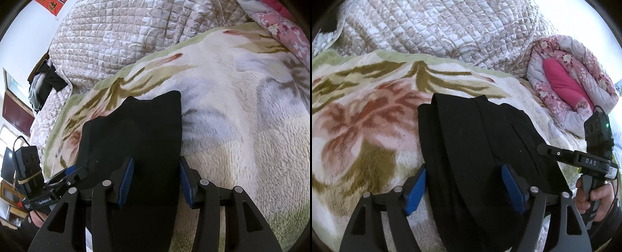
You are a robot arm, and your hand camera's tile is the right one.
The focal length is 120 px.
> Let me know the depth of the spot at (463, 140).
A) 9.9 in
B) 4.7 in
B)
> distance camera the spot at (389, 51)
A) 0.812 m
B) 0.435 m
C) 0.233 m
C)
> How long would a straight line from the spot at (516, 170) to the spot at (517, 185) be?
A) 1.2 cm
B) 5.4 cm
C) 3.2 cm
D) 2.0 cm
B)
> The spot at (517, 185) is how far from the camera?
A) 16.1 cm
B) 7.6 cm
B)
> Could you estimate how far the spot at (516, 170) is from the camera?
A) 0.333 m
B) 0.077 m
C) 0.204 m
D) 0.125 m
D)
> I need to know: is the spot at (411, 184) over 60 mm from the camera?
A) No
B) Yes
B)
